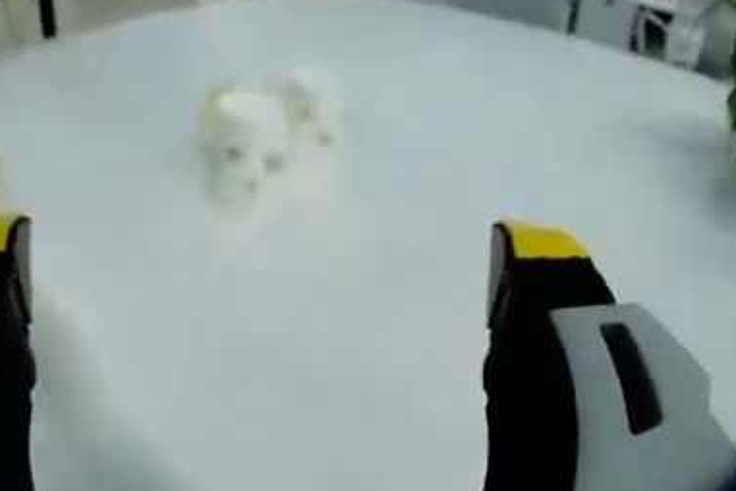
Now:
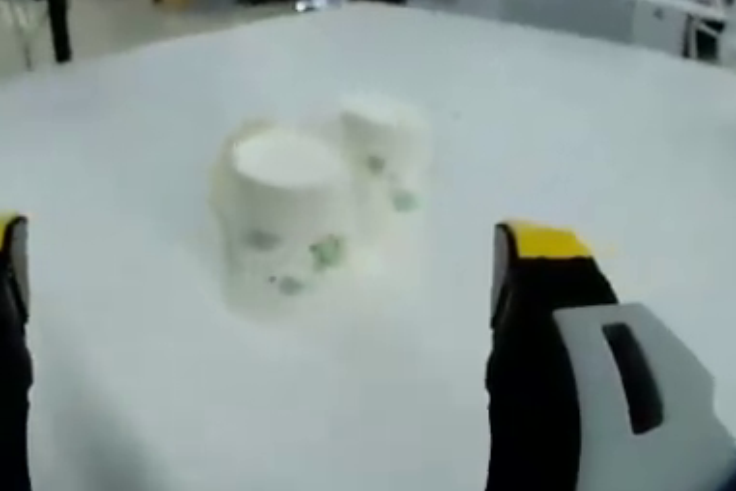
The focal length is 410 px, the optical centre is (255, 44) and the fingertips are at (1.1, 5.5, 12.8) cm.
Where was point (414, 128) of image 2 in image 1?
[369, 110]
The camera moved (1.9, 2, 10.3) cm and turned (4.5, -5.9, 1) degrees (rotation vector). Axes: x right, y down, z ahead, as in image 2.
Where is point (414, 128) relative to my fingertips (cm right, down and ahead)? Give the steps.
Same point in image 1: (369, 110)
Lens distortion: too large to triangulate
Depth by eye ≈ 20.3 cm
Right of the camera ≈ 8.4 cm
Down from the camera ≈ 4.4 cm
From the fingertips = (right, down, depth) - fingertips = (8.4, 4.4, 20.3) - (1.1, 5.5, 12.8) = (7.3, -1.1, 7.5) cm
Is that point where the fingertips would close? no
